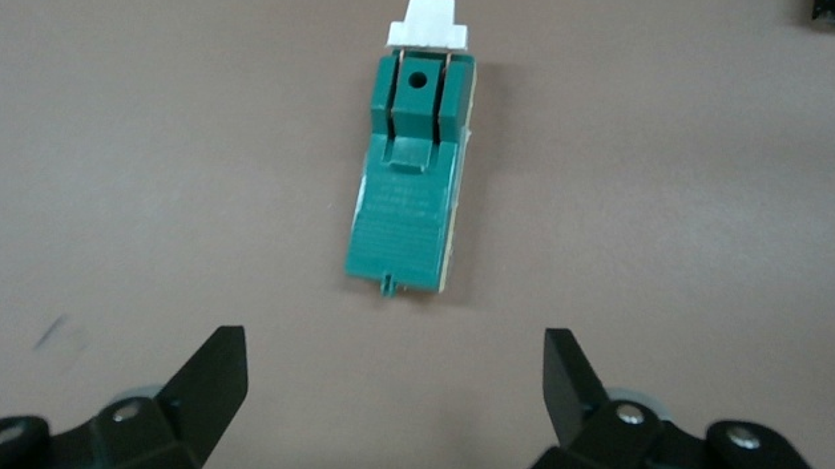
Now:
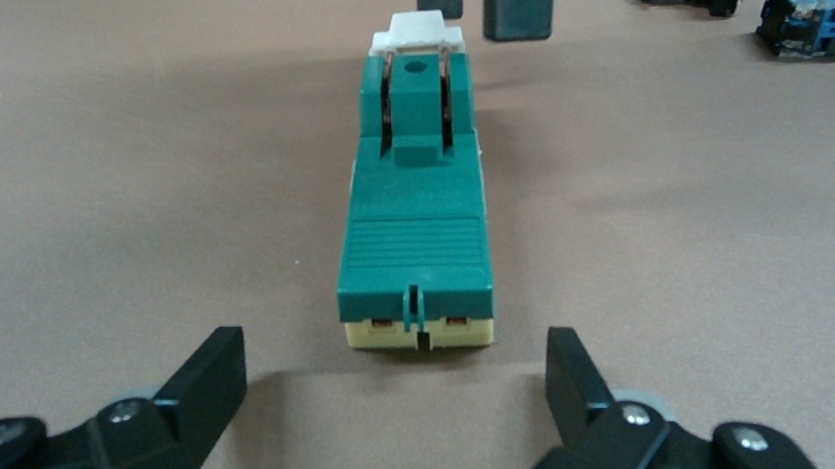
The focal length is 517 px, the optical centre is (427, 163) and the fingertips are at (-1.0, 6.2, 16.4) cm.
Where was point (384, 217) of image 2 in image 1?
[378, 216]
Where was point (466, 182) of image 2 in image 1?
[439, 194]
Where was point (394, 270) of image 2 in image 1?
[378, 261]
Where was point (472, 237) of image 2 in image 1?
[432, 244]
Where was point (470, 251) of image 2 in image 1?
[428, 256]
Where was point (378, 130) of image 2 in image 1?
[384, 130]
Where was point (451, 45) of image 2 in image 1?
[453, 50]
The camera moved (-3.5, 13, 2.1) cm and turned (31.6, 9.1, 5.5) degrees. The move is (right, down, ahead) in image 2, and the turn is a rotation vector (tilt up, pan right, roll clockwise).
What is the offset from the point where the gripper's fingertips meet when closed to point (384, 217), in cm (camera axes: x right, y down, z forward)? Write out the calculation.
Same point in image 1: (378, 216)
Lens distortion: small
With the camera's turn undone = (378, 216) rotated by (-31.6, -9.1, -5.5) degrees = (290, 579)
Parallax in y = 579 − 217 = 362 px
Pixels from centre = 579 − 163 = 416 px
Depth = (focal length × move down − pixels from centre × move ahead) / parallax = (517 × 13 − 416 × 2.1) / 362 = (6721 − 873.6) / 362 = 5847.4 / 362 = 16.2 cm
Right of the camera = (x − centre x) × depth / focal length = (384 − 427) × 16.2 / 517 = -1.3 cm
Down from the camera = (y − centre y) × depth / focal length = (217 − 163) × 16.2 / 517 = 1.7 cm
Offset = (right, down, depth) − fingertips = (-1.3, 1.7, 16.2) − (-1.0, 6.2, 16.4) = (-0.3, -4.5, -0.2) cm
Between the fingers? no
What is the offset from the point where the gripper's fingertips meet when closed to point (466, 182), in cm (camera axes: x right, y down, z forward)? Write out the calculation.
Same point in image 1: (439, 194)
Lens distortion: small
With the camera's turn undone = (439, 194) rotated by (-31.6, -9.1, -5.5) degrees = (368, 531)
Parallax in y = 531 − 182 = 349 px
Pixels from centre = 531 − 163 = 368 px
Depth = (focal length × move down − pixels from centre × move ahead) / parallax = (517 × 13 − 368 × 2.1) / 349 = (6721 − 772.8) / 349 = 5948.2 / 349 = 17.0 cm
Right of the camera = (x − centre x) × depth / focal length = (466 − 427) × 17.0 / 517 = 1.3 cm
Down from the camera = (y − centre y) × depth / focal length = (182 − 163) × 17.0 / 517 = 0.6 cm
Offset = (right, down, depth) − fingertips = (1.3, 0.6, 17.0) − (-1.0, 6.2, 16.4) = (2.3, -5.6, 0.6) cm
Between the fingers? no
